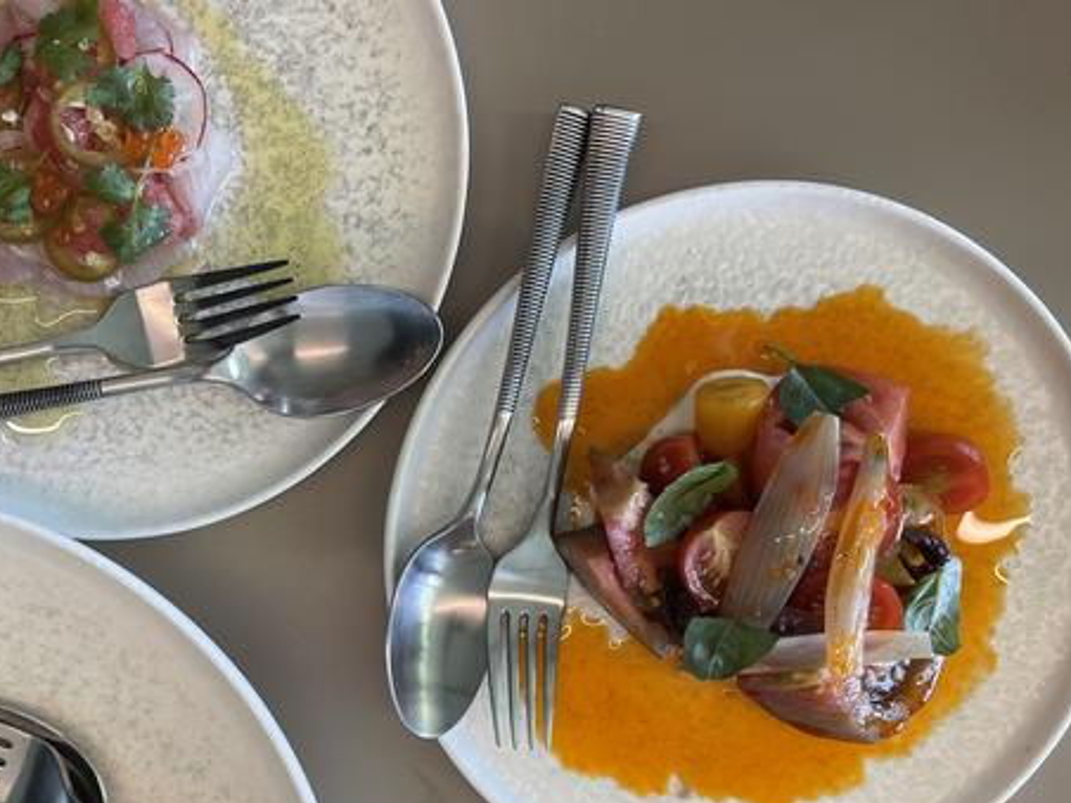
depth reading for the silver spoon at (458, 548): 497 mm.
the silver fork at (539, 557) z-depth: 498 mm.
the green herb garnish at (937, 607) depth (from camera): 483 mm.
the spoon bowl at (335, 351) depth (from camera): 490 mm.
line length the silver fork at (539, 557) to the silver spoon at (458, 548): 25 mm.
